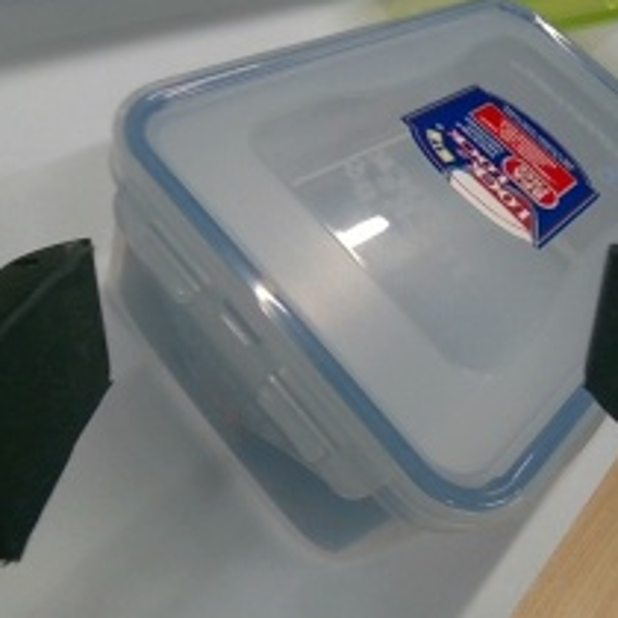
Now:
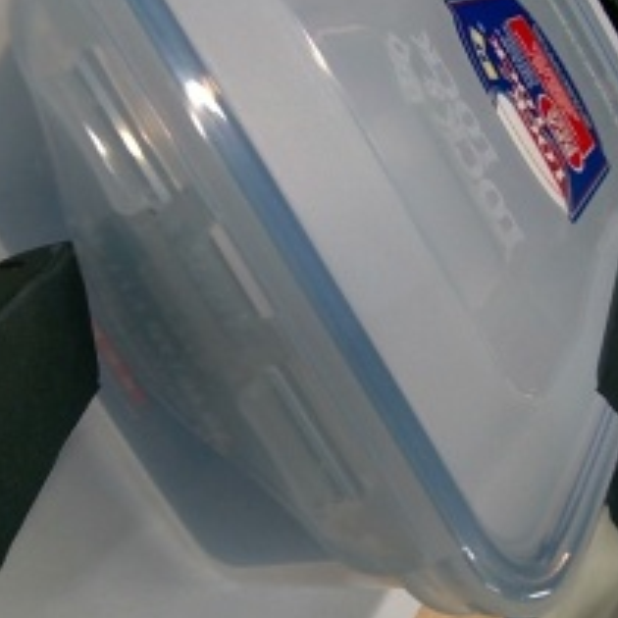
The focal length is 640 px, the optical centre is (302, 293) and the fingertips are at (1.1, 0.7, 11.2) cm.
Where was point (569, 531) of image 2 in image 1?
[527, 468]
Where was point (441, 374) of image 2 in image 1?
[396, 366]
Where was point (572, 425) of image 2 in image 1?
[530, 392]
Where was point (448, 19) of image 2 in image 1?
[405, 131]
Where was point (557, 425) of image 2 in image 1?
[513, 392]
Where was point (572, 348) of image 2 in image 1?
[533, 339]
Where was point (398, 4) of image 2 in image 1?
[361, 129]
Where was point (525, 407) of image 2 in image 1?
[477, 382]
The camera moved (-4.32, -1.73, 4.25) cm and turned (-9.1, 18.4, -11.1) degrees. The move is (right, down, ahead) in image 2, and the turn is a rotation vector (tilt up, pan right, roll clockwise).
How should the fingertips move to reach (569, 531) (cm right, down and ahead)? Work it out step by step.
Match in image 1: (527, 468)
Lens distortion: small
With the camera's turn undone = (527, 468) rotated by (9.1, -18.4, 11.1) degrees = (285, 374)
Shift in x = 285 − 569 = -284 px
Pixels from centre = 285 − 302 = -17 px
Depth = (focal length × move right − pixels from centre × move ahead) ÷ shift = (640 × (-4.32) − (-17) × 4.25) ÷ (-284) = (-2764.8 − (-72.25)) ÷ (-284) = -2692.55 ÷ (-284) = 9.5 cm
Right of the camera = (x − centre x) × depth ÷ focal length = (569 − 302) × 9.5 ÷ 640 = 4.0 cm
Down from the camera = (y − centre y) × depth ÷ focal length = (531 − 293) × 9.5 ÷ 640 = 3.5 cm
From the fingertips = (right, down, depth) − fingertips = (4.0, 3.5, 9.5) − (1.1, 0.7, 11.2) = (2.9, 2.8, -1.7) cm
If I closed now, would that point be between the fingertips? no
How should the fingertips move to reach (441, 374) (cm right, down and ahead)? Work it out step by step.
Match in image 1: (396, 366)
Lens distortion: small
With the camera's turn undone = (396, 366) rotated by (9.1, -18.4, 11.1) degrees = (184, 261)
Shift in x = 184 − 441 = -257 px
Pixels from centre = 184 − 302 = -118 px
Depth = (focal length × move right − pixels from centre × move ahead) ÷ shift = (640 × (-4.32) − (-118) × 4.25) ÷ (-257) = (-2764.8 − (-501.5)) ÷ (-257) = -2263.3 ÷ (-257) = 8.8 cm
Right of the camera = (x − centre x) × depth ÷ focal length = (441 − 302) × 8.8 ÷ 640 = 1.9 cm
Down from the camera = (y − centre y) × depth ÷ focal length = (374 − 293) × 8.8 ÷ 640 = 1.1 cm
From the fingertips = (right, down, depth) − fingertips = (1.9, 1.1, 8.8) − (1.1, 0.7, 11.2) = (0.8, 0.4, -2.4) cm
If I closed now, would that point be between the fingertips? yes
